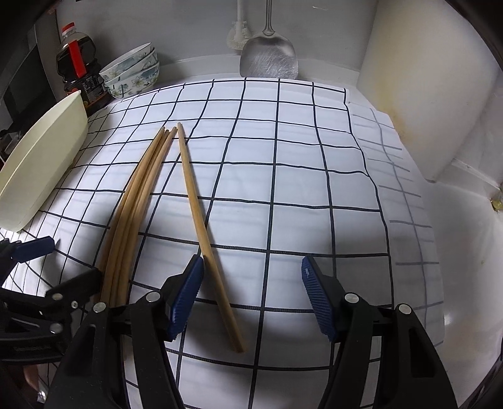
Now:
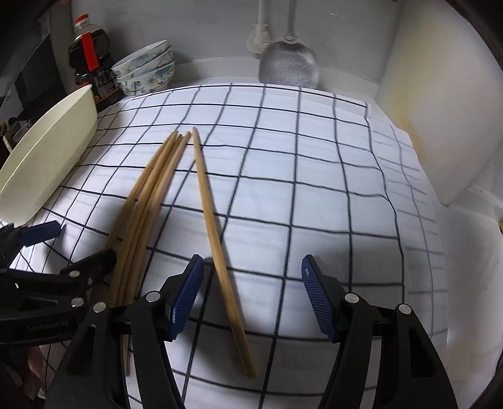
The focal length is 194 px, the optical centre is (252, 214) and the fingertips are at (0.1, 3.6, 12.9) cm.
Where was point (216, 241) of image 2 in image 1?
[201, 222]
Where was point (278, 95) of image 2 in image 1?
[258, 87]
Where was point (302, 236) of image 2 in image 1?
[283, 212]
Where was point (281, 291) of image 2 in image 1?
[266, 264]
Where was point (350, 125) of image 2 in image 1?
[329, 110]
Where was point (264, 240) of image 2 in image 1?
[247, 217]
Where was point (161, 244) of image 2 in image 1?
[152, 229]
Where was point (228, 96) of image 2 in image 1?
[211, 92]
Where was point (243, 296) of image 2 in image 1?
[228, 271]
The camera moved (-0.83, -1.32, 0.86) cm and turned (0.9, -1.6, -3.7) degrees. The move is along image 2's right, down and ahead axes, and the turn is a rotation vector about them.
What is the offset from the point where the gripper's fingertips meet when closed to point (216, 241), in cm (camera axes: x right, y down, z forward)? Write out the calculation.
Same point in image 1: (201, 222)
Lens distortion: small
With the camera's turn undone = (201, 222) rotated by (-0.9, 1.6, 3.7) degrees = (206, 222)
Disparity in y = 222 - 241 = -19 px
Pixels from centre = 222 - 214 = 8 px
Depth = (focal length * move down - pixels from centre * move ahead) / disparity = (194 * (-1.32) - 8 * 0.86) / (-19) = (-256.08 - 6.88) / (-19) = -262.96 / (-19) = 13.8 cm
Right of the camera = (x - centre x) * depth / focal length = (216 - 252) * 13.8 / 194 = -2.6 cm
Down from the camera = (y - centre y) * depth / focal length = (241 - 214) * 13.8 / 194 = 1.9 cm
Offset = (right, down, depth) - fingertips = (-2.6, 1.9, 13.8) - (0.1, 3.6, 12.9) = (-2.7, -1.7, 0.9) cm
If I closed now, would that point be between the fingertips? maybe
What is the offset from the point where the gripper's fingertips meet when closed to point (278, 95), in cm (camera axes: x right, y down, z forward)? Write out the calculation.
Same point in image 1: (258, 87)
Lens distortion: too large to triangulate
Depth by eye ~ 21.7 cm
Right of the camera ~ 3.3 cm
Down from the camera ~ -15.5 cm
Offset = (right, down, depth) - fingertips = (3.3, -15.5, 21.7) - (0.1, 3.6, 12.9) = (3.2, -19.1, 8.8) cm
If I closed now, would that point be between the fingertips? no
